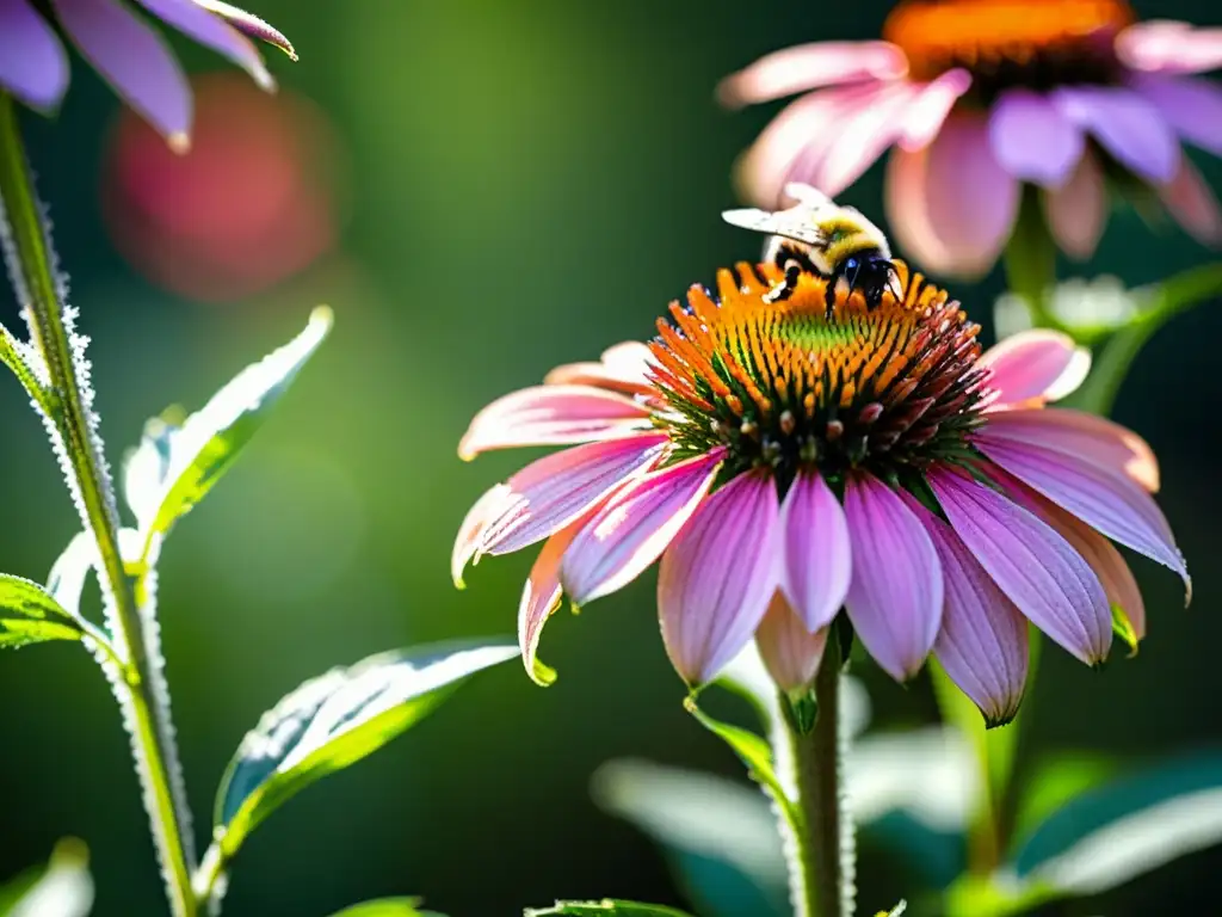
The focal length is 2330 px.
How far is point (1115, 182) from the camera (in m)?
0.379
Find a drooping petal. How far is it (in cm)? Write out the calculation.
Location: (977, 629)
Edge pixels: (914, 500), (1007, 720)
Apparent size = sqrt((1007 - 914)^2 + (720 - 500)^2) = 239 px
Actual size ≈ 2.5 cm
Depth = focal length * actual size / apparent size = 2330 * 2.5 / 239 = 24.4 cm
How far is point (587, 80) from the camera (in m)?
0.734
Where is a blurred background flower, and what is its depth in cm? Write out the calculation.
Location: (226, 194)
Edge pixels: (111, 233), (339, 152)
Apparent size = sqrt((339 - 111)^2 + (233 - 152)^2) = 242 px
Actual size ≈ 7.1 cm
Depth = focal length * actual size / apparent size = 2330 * 7.1 / 242 = 68.4 cm
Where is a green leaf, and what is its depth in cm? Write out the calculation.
Location: (339, 726)
Edge pixels: (216, 805), (507, 641)
Apparent size = sqrt((507 - 216)^2 + (805 - 641)^2) = 334 px
Actual size ≈ 3.7 cm
Depth = focal length * actual size / apparent size = 2330 * 3.7 / 334 = 25.8 cm
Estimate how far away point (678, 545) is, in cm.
25.4
